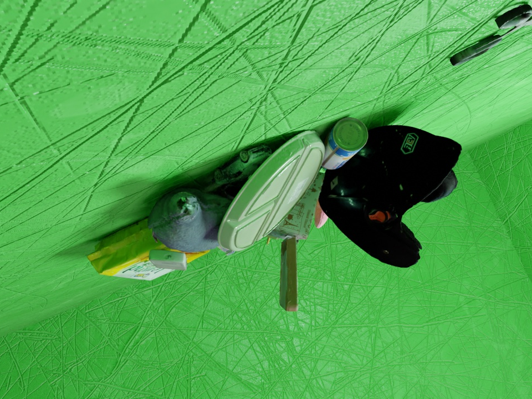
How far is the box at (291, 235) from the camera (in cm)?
97.6
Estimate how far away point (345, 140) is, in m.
0.786
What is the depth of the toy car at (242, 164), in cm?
72.8
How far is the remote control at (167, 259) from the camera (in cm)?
86.6
